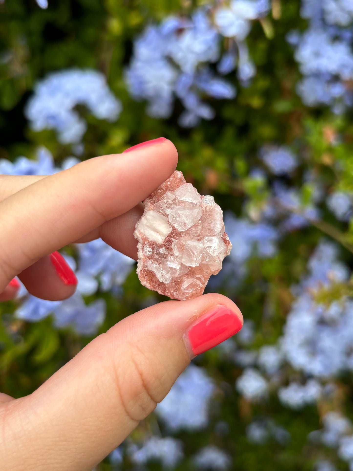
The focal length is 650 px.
- Is the point at (32, 274) less than 0.4 m away from where the picture was taken?
- Yes
- how far away is the pink mineral specimen near (179, 239) from the camera in this shot
Give it in metres.
- Approximately 0.159 m
- Which is further into the scene, the point at (118, 373) or the point at (288, 346)?
- The point at (288, 346)
- Tell me how far into the scene the point at (308, 5) sits, measured from the camera. Give it in metres.
- Approximately 0.227 m
